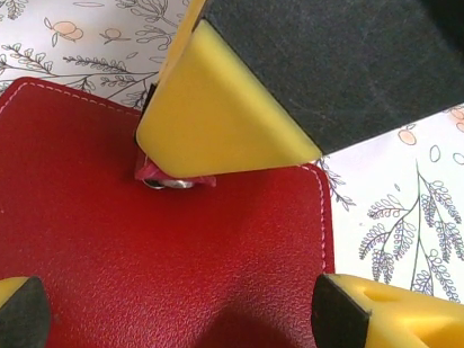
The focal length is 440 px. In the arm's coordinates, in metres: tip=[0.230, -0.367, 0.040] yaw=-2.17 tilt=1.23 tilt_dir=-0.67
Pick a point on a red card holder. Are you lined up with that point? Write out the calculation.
Red card holder: at (179, 291)
Going straight down, the gripper lands at: (169, 317)
Offset right in the image: about 0.003 m
Offset up in the image: about 0.007 m
Image right, in the arm's axes = (cos(yaw), sin(yaw)) = (cos(-2.17), sin(-2.17)) = (-0.564, -0.826)
Image up, in the arm's axes = (-sin(yaw), cos(yaw)) = (0.826, -0.564)
Move = offset right * image right + offset up * image up = 0.003 * (-0.564, -0.826) + 0.007 * (0.826, -0.564) = (0.004, -0.006) m
Goal = tip + move = (0.230, -0.367) + (0.004, -0.006) = (0.234, -0.373) m
Distance to move = sqrt(0.004^2 + (-0.006)^2) = 0.007 m
Lined up (within 0.02 m)? 0.007 < 0.02, so yes
